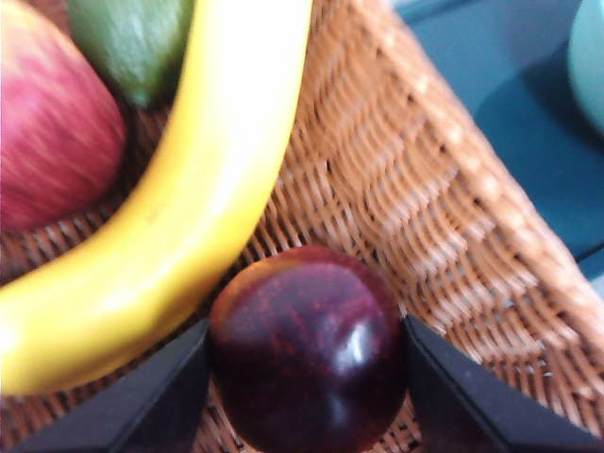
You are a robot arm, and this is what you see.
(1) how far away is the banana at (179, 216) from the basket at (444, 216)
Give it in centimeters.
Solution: 8.6cm
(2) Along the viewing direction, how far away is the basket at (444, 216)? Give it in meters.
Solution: 0.143m
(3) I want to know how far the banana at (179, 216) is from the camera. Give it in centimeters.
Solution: 13.4cm
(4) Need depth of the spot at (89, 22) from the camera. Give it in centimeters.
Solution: 15.0cm
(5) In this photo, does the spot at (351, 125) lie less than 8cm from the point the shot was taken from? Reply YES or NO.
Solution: NO
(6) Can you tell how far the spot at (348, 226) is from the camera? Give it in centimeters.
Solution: 18.2cm
